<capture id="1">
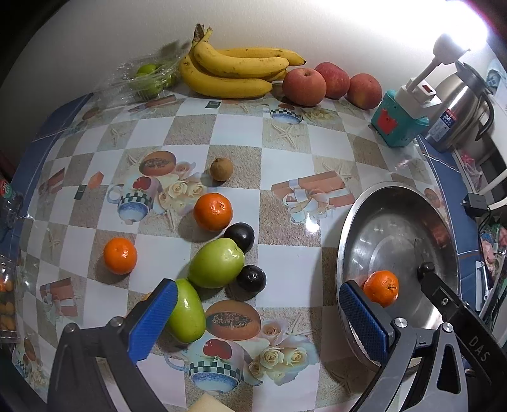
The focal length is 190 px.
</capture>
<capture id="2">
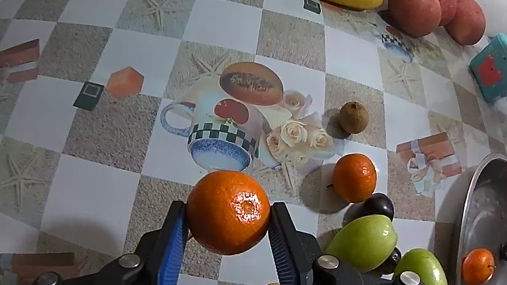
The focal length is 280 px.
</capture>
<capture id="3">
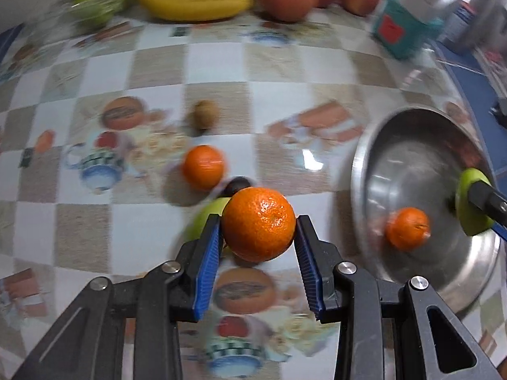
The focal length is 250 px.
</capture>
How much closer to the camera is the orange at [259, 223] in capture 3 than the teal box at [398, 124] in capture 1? 0.124m
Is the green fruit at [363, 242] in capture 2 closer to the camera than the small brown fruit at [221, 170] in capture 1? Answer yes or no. yes
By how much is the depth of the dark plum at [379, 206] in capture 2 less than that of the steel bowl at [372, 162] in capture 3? 0.040m
